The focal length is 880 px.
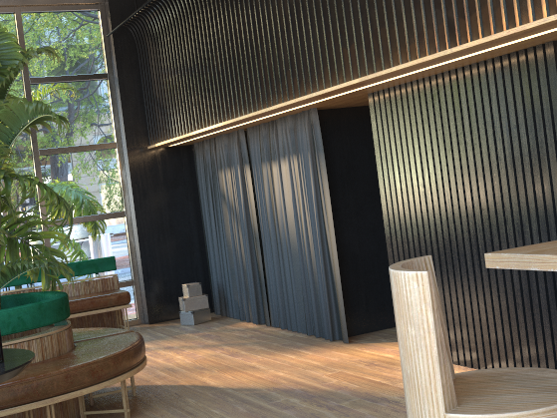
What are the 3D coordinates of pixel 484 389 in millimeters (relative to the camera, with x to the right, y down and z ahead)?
(627, 547, 2701)

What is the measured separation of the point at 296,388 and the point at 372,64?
2.27 meters

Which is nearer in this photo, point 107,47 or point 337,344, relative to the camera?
point 337,344

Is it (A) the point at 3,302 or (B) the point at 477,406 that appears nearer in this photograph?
(B) the point at 477,406

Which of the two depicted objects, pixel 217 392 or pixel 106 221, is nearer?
pixel 217 392

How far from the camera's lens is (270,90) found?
7.22 meters

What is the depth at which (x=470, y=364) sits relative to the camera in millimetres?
6093

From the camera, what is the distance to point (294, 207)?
320 inches

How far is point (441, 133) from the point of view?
605cm

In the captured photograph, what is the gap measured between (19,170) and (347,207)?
161 inches

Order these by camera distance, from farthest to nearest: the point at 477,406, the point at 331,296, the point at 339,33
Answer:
the point at 331,296
the point at 339,33
the point at 477,406

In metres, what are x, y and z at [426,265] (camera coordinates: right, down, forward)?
(0.49, 0.19, 2.90)

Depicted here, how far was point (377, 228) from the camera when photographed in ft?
26.3

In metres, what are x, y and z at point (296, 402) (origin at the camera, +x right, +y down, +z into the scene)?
(0.12, 1.25, 5.76)

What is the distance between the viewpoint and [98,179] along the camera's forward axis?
10.3 meters

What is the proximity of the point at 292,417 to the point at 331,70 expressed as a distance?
8.03 feet

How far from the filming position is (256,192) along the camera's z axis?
8.89 meters

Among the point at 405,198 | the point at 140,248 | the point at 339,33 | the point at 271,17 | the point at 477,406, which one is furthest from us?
the point at 140,248

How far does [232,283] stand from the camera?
32.0 ft

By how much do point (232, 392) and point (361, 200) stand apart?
241 cm

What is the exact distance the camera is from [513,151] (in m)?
5.45

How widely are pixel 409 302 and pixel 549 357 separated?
10.3 feet

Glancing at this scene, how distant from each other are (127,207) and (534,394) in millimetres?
8213
